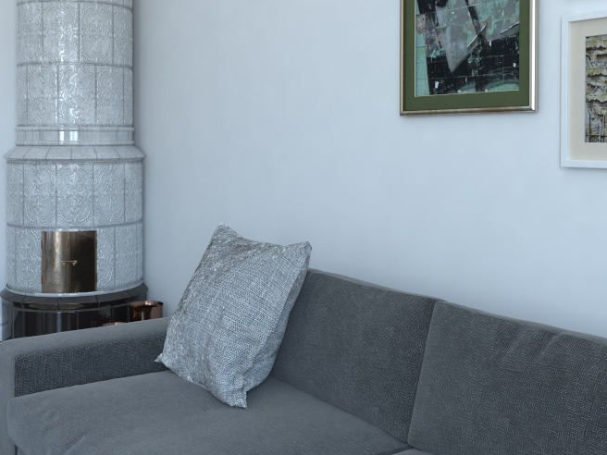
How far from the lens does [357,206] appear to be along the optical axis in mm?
2950

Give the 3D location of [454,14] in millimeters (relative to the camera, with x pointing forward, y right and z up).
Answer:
(2485, 472, 663)

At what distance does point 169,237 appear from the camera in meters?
4.24

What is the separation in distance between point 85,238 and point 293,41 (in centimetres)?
160

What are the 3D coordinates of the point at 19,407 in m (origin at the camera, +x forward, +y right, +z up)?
(2.44, -0.83, -0.52)

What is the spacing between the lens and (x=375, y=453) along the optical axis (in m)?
2.11

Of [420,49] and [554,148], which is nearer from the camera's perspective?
[554,148]

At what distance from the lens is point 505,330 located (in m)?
1.95

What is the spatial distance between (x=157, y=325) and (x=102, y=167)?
1497 millimetres

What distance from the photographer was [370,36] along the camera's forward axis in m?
2.82

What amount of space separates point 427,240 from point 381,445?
0.75m

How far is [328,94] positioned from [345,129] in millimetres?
165

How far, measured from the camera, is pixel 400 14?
2656 millimetres

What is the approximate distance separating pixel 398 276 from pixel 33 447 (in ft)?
4.10

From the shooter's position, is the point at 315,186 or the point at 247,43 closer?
the point at 315,186

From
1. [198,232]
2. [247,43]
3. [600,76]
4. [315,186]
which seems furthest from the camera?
[198,232]

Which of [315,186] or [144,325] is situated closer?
[144,325]

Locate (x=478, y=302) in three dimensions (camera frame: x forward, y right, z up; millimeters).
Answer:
(2502, 531, -226)

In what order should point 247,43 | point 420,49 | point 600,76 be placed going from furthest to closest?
1. point 247,43
2. point 420,49
3. point 600,76

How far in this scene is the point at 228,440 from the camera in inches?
82.5

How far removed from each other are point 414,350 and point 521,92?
30.9 inches

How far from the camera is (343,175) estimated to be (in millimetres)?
3004

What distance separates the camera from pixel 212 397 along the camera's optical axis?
2431 millimetres
